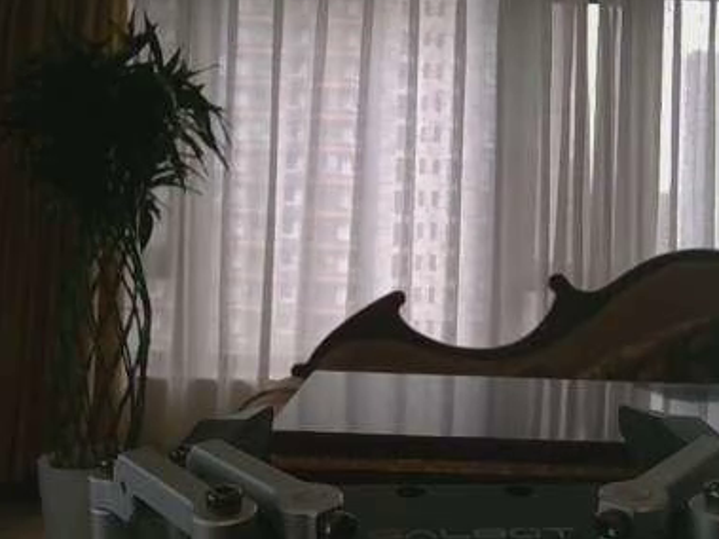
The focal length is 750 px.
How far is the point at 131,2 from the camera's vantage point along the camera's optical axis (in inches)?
122.31

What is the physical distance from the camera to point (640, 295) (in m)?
2.44

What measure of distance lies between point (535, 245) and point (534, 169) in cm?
31.5

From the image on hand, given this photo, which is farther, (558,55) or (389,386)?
(558,55)

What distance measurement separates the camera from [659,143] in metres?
3.05

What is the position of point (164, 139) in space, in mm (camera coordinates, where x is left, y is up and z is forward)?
(611, 410, 2376)

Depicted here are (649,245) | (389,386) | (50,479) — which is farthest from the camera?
(649,245)

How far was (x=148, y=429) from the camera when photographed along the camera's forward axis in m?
3.10

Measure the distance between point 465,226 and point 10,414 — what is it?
76.18 inches

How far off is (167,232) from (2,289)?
651 millimetres

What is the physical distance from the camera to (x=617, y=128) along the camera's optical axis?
305.5 cm

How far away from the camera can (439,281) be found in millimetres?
3070

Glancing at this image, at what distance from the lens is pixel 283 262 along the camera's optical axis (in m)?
3.09

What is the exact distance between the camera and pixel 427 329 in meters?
3.05

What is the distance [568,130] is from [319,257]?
1158mm

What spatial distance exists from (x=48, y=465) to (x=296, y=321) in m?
1.09

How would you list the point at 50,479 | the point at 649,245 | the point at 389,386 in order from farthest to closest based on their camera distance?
1. the point at 649,245
2. the point at 50,479
3. the point at 389,386

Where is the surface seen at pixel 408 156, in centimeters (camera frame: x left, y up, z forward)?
(-20.5, 46.6, 306.4)

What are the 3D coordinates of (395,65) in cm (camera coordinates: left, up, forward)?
(-15.0, 84.3, 305.7)

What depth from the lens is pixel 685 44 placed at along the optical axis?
303.9cm

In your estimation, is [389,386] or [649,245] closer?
[389,386]

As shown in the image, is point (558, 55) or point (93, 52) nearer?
point (93, 52)

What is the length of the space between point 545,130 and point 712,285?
0.99 meters
